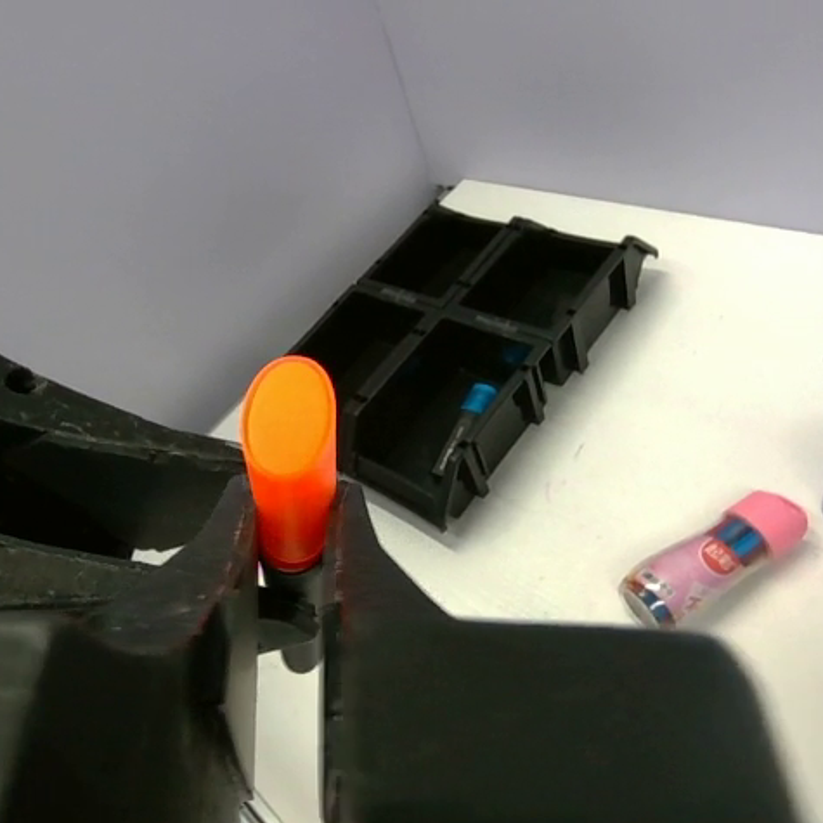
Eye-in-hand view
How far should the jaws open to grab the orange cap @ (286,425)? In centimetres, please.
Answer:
The orange cap @ (286,425): about 1.5 cm.
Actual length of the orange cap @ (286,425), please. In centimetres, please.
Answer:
Estimated 4.0 cm.
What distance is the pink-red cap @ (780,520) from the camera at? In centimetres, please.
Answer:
It's 45.2 cm away.
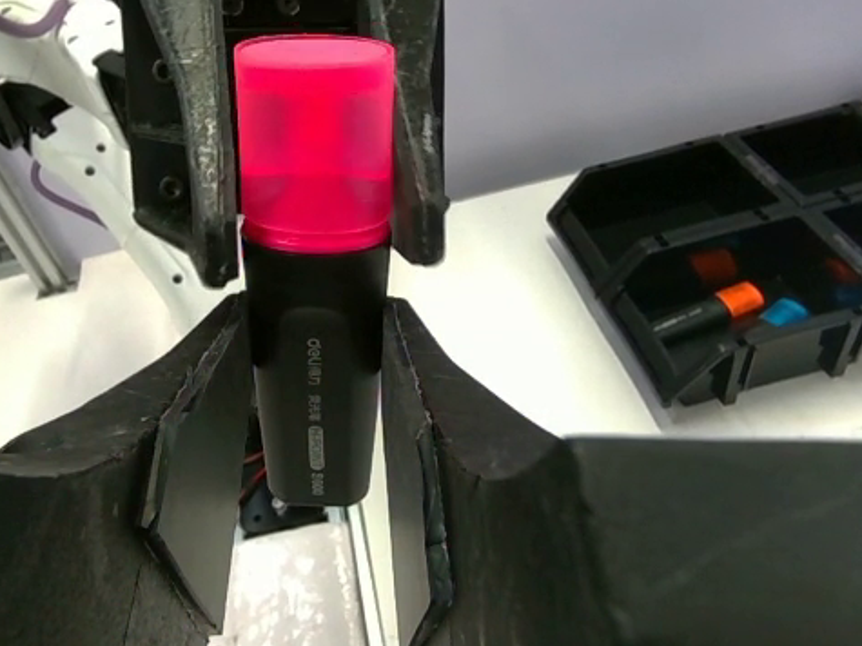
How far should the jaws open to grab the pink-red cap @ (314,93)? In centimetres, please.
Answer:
The pink-red cap @ (314,93): about 2.6 cm.
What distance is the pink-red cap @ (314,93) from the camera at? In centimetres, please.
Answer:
It's 11.2 cm away.
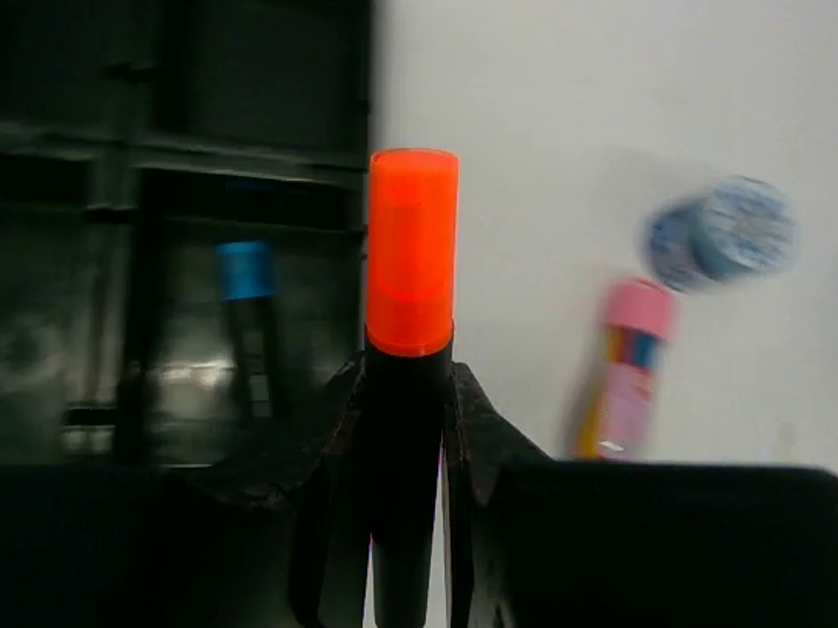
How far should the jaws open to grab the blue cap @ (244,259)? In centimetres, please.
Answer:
The blue cap @ (244,259): about 2.6 cm.
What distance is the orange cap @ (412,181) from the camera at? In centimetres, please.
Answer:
It's 9.7 cm away.
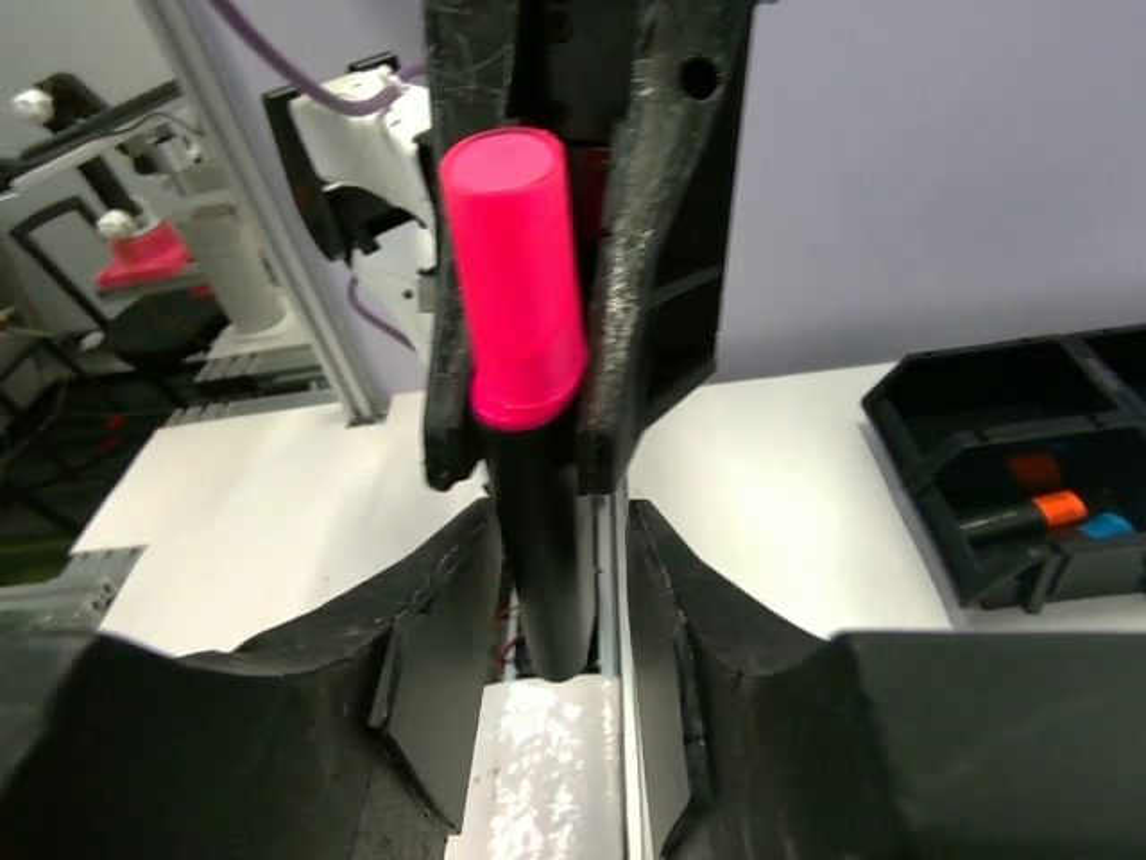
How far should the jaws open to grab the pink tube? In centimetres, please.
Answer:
The pink tube: about 1.5 cm.
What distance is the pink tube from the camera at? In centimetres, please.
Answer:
It's 8.2 cm away.
